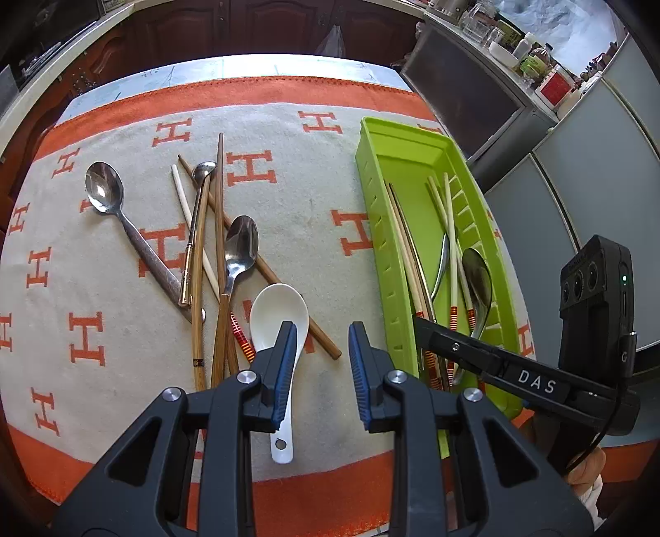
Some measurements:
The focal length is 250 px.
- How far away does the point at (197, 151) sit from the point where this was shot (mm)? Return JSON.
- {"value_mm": 221}
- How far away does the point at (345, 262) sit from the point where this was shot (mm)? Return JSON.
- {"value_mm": 210}
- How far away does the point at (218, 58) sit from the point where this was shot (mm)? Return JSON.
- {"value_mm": 307}
